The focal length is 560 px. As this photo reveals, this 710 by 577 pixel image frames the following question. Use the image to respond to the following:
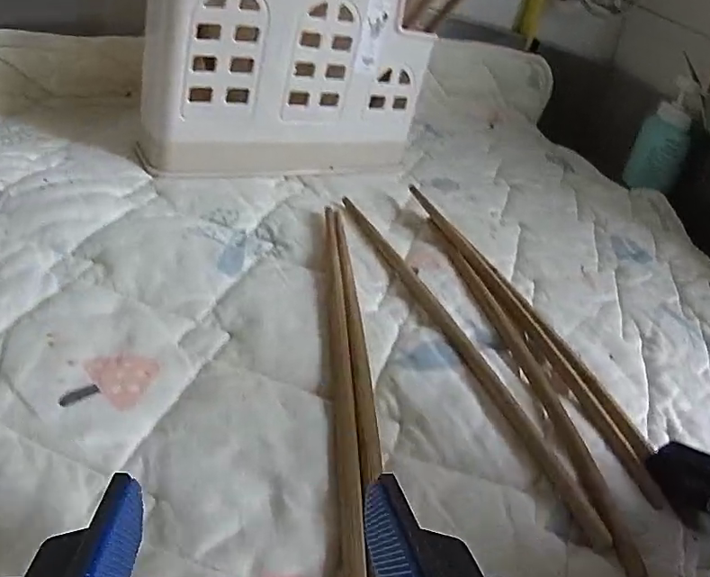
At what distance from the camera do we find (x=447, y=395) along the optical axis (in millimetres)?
221

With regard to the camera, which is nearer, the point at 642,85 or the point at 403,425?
the point at 403,425

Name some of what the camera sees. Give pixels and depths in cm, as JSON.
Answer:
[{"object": "holder", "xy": [280, 79], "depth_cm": 31.8}, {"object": "teal bottle", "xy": [658, 151], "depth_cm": 58.4}]

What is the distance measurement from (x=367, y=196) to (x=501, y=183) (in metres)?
0.157

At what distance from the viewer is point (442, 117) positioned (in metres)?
0.565

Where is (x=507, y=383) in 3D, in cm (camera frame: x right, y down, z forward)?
(6.9, 4.0, 23.9)

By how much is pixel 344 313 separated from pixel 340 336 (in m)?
0.016

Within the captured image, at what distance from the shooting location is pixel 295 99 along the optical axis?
331 mm

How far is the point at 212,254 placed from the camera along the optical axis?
0.853ft

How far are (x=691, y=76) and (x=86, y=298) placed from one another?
2.302 ft

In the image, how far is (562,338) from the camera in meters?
0.280

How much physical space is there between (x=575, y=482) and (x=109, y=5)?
44.8cm

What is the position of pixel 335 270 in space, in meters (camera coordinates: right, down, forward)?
(-0.009, -0.009, 0.268)

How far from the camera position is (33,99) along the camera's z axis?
0.371 metres

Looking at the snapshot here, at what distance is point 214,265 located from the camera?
25.3cm

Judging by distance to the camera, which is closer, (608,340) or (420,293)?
(420,293)

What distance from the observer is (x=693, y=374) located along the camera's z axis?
0.293 m

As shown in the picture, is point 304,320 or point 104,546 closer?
point 104,546
